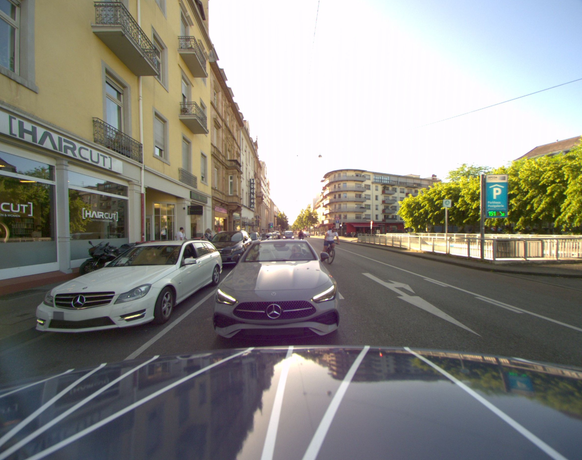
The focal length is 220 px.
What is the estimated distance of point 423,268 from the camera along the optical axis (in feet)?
32.5

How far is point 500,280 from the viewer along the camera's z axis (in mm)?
7644

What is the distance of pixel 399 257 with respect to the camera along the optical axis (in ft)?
46.1

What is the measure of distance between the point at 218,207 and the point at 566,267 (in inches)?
849

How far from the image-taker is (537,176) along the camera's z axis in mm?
18110

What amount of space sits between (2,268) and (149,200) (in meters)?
8.51

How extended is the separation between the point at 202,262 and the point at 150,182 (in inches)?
290

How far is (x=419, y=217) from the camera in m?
31.4

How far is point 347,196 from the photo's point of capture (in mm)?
61235

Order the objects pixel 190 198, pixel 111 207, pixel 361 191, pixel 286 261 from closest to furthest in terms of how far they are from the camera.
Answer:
1. pixel 286 261
2. pixel 111 207
3. pixel 190 198
4. pixel 361 191

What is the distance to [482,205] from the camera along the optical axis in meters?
10.2

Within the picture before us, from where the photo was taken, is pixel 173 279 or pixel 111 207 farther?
pixel 111 207

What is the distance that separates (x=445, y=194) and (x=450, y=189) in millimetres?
848

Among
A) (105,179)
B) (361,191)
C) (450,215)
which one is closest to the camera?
(105,179)

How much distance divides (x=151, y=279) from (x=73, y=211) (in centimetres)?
4072

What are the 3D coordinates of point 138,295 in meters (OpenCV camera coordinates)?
(-2.41, 1.04, 3.53)

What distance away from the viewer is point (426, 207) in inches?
1150

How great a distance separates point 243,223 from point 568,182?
32.1 metres

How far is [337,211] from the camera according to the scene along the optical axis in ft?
204

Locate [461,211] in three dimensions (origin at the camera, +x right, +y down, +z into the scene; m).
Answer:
(20.63, -2.22, 27.11)

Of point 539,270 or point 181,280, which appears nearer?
point 181,280

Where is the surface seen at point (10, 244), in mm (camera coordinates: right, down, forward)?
(-10750, 545, 8606)

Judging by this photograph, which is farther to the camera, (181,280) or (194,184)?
(194,184)
